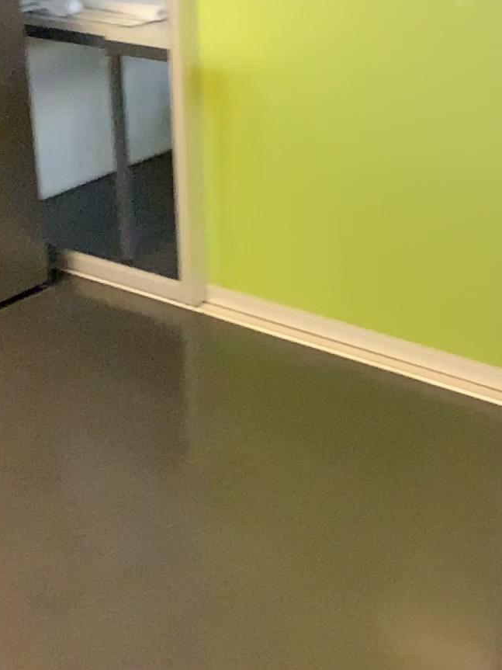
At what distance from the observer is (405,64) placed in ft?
9.42

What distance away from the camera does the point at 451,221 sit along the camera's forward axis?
296 cm

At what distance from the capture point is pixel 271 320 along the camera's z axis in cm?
340

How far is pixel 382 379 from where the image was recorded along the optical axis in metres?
3.12

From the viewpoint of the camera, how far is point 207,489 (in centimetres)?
270

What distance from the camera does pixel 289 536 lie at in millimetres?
2534

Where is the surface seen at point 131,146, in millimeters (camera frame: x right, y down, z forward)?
(-366, -580, 3762)

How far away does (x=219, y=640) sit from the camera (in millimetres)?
2242

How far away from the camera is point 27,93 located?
11.9 feet

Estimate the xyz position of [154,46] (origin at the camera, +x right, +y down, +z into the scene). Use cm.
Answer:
(-27, -82, 348)

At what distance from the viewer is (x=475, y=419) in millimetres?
2942

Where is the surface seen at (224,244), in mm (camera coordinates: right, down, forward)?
(-72, -250, 3421)
